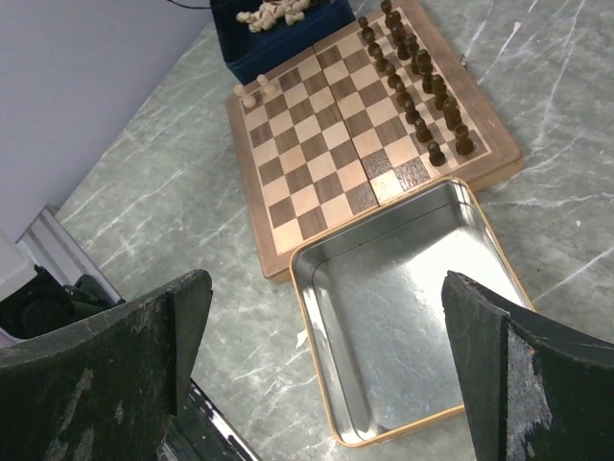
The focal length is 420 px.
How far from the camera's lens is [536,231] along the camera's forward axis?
36.3 cm

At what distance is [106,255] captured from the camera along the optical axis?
61.6cm

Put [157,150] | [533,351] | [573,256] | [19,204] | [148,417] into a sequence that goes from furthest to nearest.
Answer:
1. [19,204]
2. [157,150]
3. [573,256]
4. [148,417]
5. [533,351]

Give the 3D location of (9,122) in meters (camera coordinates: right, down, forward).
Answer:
(-0.434, -0.158, 0.641)

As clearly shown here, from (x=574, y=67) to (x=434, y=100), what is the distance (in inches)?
5.77

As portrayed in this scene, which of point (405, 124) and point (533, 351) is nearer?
point (533, 351)

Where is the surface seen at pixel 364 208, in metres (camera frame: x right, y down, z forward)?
(0.059, -0.022, 0.426)

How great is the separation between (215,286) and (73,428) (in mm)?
435

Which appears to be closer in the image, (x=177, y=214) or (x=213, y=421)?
(x=213, y=421)

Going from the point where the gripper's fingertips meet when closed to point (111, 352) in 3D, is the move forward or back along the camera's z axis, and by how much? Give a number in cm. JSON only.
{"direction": "back", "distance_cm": 5.9}

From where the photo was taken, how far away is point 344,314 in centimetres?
41.6

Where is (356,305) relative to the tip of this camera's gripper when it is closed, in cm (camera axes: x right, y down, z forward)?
(4.3, 5.7, 26.4)

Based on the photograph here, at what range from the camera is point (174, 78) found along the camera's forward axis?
2.350ft

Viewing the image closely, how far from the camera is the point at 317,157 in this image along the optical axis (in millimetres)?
479

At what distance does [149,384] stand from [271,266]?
1.131ft

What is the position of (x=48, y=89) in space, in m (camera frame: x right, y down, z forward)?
(-0.387, -0.211, 0.652)

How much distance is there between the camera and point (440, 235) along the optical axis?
0.40 meters

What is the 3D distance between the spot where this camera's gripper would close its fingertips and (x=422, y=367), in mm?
257

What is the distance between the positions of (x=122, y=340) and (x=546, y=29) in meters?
0.52

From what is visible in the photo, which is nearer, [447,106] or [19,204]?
[447,106]

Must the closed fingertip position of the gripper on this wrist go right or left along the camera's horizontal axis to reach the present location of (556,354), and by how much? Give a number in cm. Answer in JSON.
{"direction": "right", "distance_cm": 3.6}

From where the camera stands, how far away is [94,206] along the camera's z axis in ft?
2.22

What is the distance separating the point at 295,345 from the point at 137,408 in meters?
0.34

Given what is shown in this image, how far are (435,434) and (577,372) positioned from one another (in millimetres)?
326

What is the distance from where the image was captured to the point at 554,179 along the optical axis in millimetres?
374

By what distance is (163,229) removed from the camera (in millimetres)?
585

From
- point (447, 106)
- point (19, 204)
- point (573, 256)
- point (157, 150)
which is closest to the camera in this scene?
point (573, 256)
